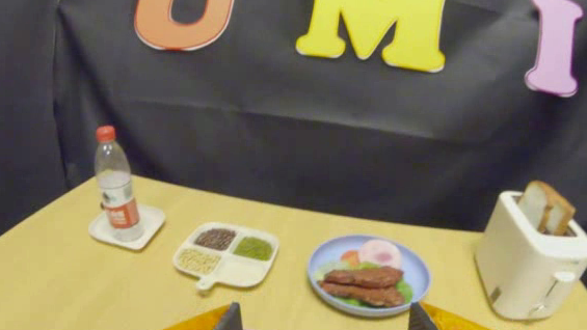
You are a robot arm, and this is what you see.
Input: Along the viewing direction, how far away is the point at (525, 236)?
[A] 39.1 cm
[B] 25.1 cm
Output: [A] 39.1 cm
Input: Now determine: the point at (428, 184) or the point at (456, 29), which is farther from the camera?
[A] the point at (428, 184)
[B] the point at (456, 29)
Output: [A] the point at (428, 184)
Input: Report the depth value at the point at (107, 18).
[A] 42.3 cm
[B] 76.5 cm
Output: [B] 76.5 cm
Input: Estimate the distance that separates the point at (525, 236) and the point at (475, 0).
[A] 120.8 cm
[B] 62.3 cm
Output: [B] 62.3 cm
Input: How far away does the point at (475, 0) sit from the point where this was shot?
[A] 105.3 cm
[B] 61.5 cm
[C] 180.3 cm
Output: [B] 61.5 cm
